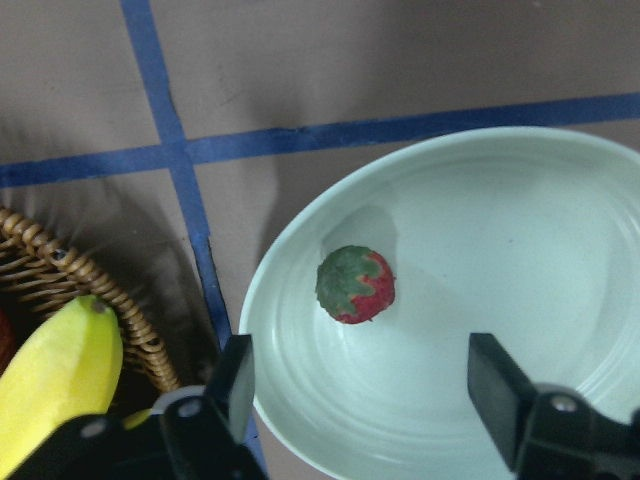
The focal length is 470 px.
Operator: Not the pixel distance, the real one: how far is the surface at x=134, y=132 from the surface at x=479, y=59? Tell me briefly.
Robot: Straight line: 12.9 cm.
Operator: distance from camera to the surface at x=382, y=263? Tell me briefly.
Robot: Close to 18.2 cm.
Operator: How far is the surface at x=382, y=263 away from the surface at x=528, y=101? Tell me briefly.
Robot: It's about 8.0 cm.
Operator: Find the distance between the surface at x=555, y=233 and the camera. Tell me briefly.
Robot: 19.0 cm.
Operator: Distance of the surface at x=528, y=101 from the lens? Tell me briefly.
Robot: Depth: 16.9 cm.
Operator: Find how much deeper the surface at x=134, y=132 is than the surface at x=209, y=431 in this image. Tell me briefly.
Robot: Around 8.3 cm, I think.
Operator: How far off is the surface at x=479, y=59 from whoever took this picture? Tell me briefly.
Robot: It's 16.2 cm away.
